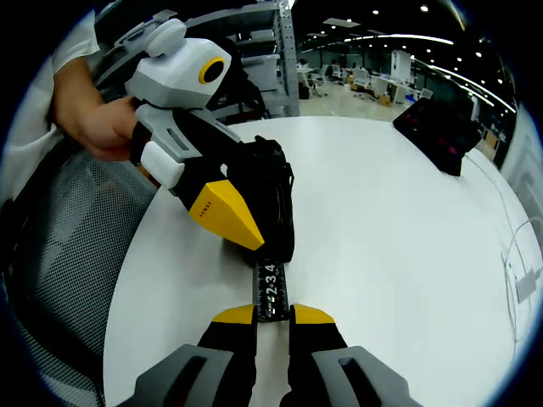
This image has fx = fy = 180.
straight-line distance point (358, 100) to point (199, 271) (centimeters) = 391.5
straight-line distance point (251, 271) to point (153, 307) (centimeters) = 10.8
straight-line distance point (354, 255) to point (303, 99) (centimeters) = 351.6
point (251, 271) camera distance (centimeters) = 15.4
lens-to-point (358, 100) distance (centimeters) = 275.0
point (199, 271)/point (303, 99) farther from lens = point (303, 99)
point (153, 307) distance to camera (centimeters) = 13.0
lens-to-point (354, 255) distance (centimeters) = 15.2
